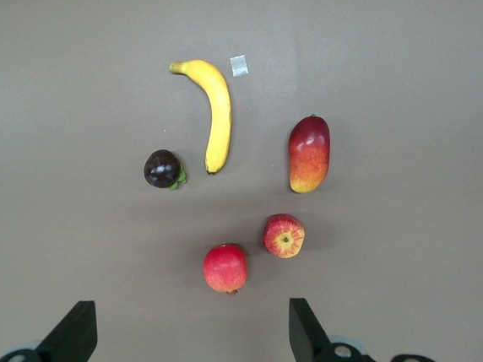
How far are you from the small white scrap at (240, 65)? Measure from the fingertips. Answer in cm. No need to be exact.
45cm
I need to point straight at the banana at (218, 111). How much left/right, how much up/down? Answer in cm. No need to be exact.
right: 1cm, up: 14cm
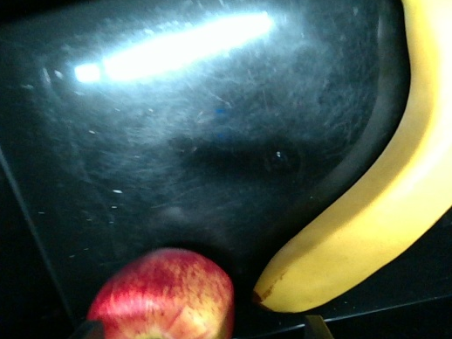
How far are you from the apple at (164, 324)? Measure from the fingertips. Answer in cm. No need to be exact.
3cm
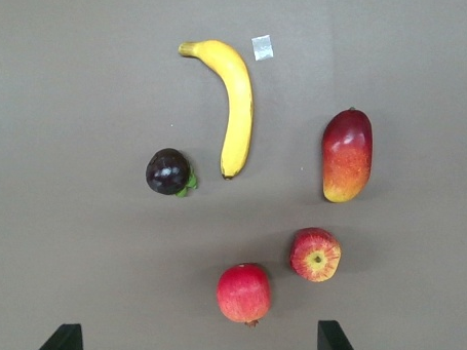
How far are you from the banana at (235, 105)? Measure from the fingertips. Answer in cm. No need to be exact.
38cm
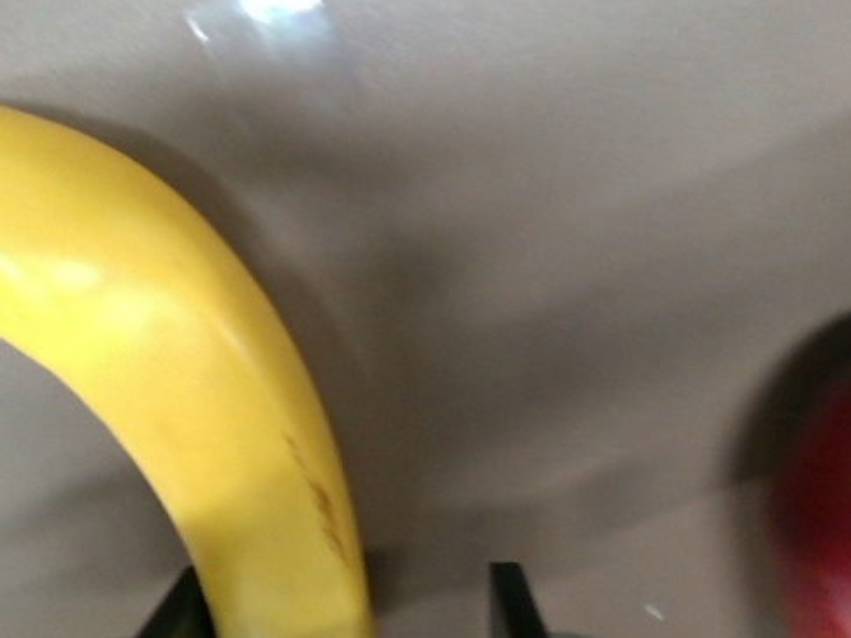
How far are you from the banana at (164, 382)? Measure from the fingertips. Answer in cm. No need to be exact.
8cm
